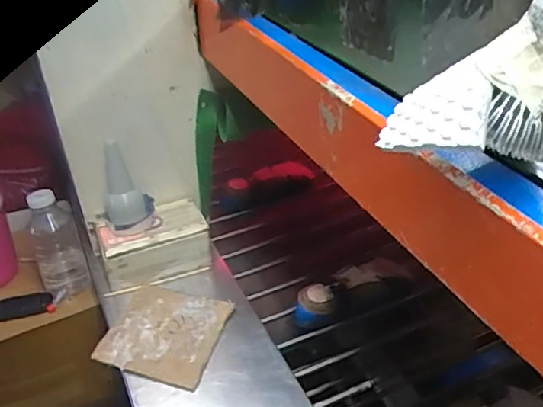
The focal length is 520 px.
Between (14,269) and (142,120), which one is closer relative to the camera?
(142,120)

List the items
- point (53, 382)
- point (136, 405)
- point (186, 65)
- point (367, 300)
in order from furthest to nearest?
point (53, 382) > point (367, 300) > point (186, 65) > point (136, 405)

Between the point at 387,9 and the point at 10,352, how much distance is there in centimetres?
92.6

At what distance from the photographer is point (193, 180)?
3.641 feet

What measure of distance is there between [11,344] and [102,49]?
589mm

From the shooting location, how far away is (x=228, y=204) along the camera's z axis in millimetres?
1204

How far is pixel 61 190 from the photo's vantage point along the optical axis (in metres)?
1.120

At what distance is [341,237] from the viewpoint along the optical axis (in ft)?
3.803

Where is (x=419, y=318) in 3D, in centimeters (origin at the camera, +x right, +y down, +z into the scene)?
(26.9, 21.0, 96.0)

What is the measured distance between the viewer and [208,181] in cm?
114.1

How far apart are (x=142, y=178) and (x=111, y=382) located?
1.581ft

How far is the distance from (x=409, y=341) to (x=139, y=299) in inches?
19.45

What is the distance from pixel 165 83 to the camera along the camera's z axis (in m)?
0.895

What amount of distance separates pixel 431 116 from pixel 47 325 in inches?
35.48

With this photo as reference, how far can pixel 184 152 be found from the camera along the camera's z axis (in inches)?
41.26

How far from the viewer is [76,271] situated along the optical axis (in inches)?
43.43

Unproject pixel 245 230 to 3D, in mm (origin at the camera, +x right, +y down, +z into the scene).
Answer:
(-60, 61, 1182)

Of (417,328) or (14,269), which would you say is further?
(14,269)

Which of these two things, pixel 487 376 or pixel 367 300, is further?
pixel 487 376

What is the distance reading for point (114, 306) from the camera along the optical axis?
925 mm

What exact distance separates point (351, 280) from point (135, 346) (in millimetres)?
400

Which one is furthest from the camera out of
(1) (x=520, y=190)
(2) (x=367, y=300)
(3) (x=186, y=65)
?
(2) (x=367, y=300)

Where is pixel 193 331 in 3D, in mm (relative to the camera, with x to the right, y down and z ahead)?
(-130, 213, 869)
